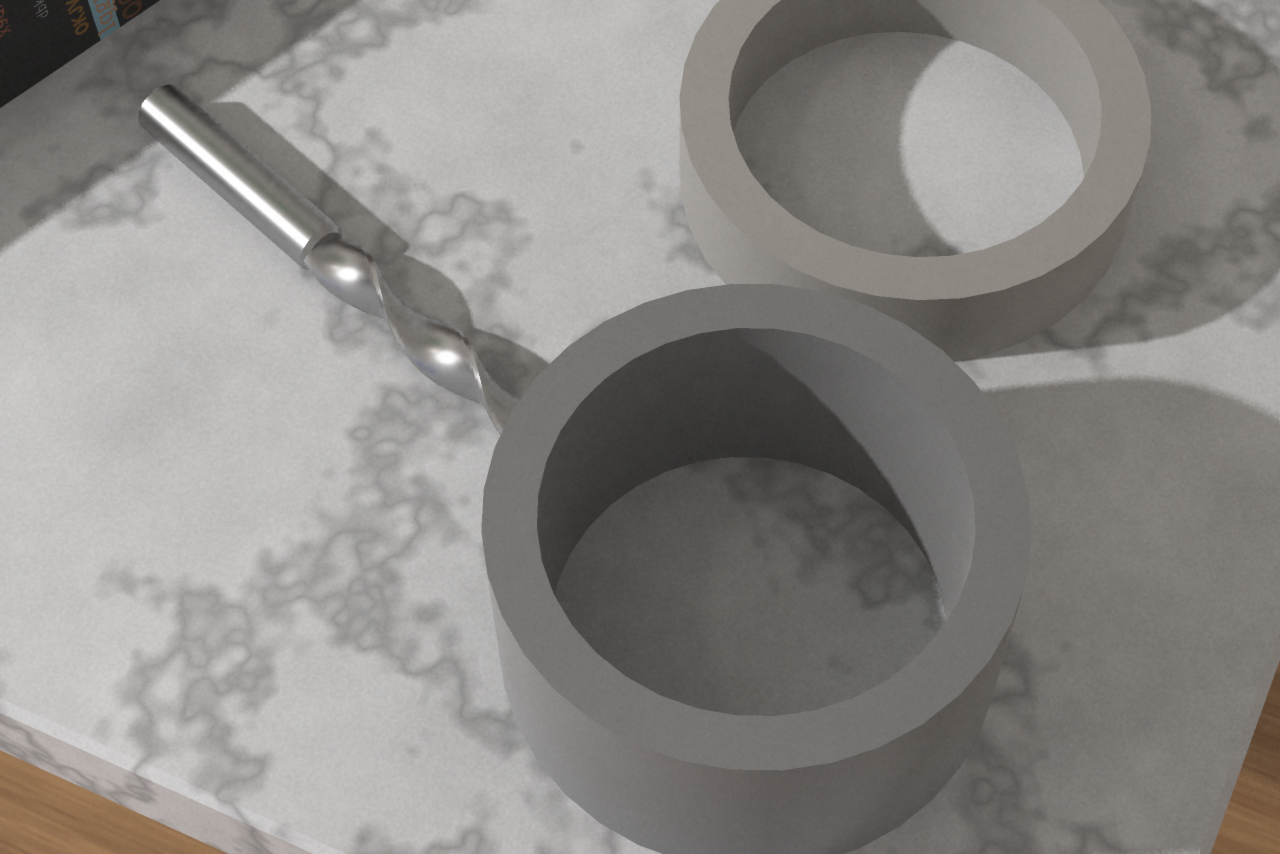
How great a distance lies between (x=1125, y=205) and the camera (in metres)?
0.476

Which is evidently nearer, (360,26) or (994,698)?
(994,698)

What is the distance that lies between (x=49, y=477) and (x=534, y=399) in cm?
11.1

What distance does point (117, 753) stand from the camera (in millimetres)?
446

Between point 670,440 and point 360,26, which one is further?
point 360,26

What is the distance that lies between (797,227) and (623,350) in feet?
0.196

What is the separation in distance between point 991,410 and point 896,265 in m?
0.054

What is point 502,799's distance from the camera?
44.0 cm

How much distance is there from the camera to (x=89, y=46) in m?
0.528

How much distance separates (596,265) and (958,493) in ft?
0.350

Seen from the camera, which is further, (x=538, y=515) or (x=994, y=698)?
(x=994, y=698)

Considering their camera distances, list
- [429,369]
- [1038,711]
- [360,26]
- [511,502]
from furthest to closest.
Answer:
1. [360,26]
2. [429,369]
3. [1038,711]
4. [511,502]

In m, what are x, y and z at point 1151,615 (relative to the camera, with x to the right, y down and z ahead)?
(0.098, 0.036, 0.457)

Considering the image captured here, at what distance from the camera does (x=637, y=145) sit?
1.687 ft

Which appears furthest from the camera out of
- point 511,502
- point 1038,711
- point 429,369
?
point 429,369

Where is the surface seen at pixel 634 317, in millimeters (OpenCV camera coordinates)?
(-1, -20, 435)

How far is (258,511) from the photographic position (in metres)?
0.471

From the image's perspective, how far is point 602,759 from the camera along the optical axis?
40.9 centimetres

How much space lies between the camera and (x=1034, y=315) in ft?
1.577

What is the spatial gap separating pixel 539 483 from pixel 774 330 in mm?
53

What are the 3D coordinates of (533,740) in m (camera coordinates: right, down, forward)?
(-0.019, 0.057, 0.437)

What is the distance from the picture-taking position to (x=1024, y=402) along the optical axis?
0.481 meters
